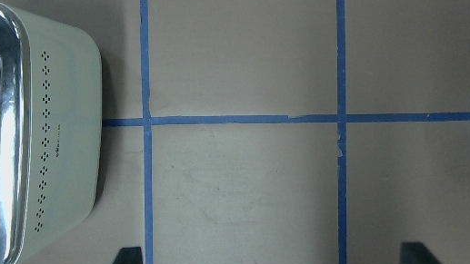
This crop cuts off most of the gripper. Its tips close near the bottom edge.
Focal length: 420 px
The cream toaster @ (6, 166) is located 0.290 m from the end effector's fingertips.
